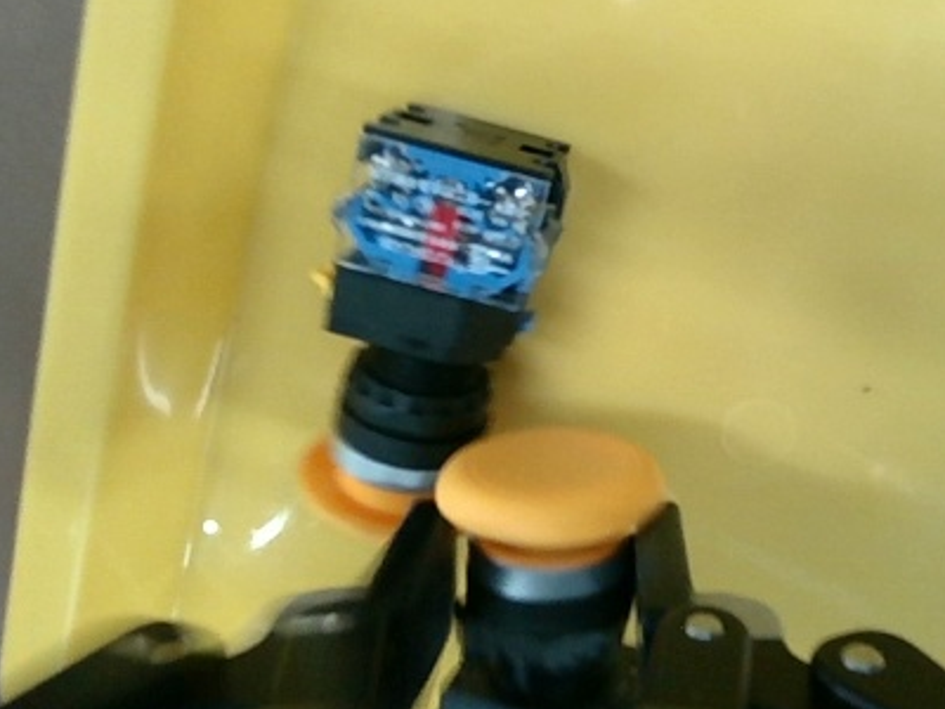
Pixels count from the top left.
Q1. Estimate the orange-yellow capped button's real width, not how big it looks in the image.
[1] 4 cm
[2] 2 cm
A1. 1

